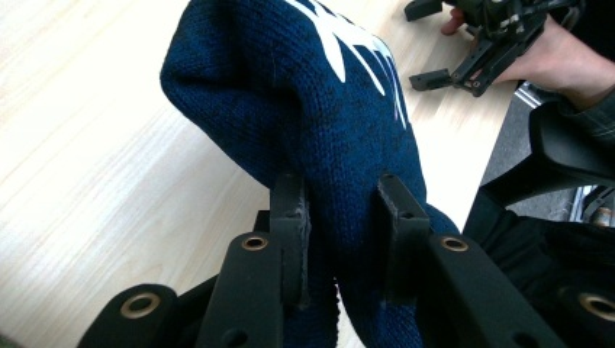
The camera's distance to the spot at column 134, row 55 comes out to 29 centimeters.
The camera's distance to the spot at column 12, row 135 is greater than its distance to the spot at column 280, row 154 by 14 centimeters.
The depth of the spot at column 525, row 186 exceeds that of the spot at column 308, row 32 by 43 centimeters.
Seen from the camera, the spot at column 451, row 180 lies at a depth of 34 centimeters.
The estimated depth of the spot at column 485, row 209 from the camera is 46 centimeters.
Measured in 3D, the distance from the spot at column 525, row 186 to the spot at column 12, row 135 is 65 centimeters.
Taking depth into account, the spot at column 134, row 55 and the spot at column 280, row 154 are 26 centimeters apart.
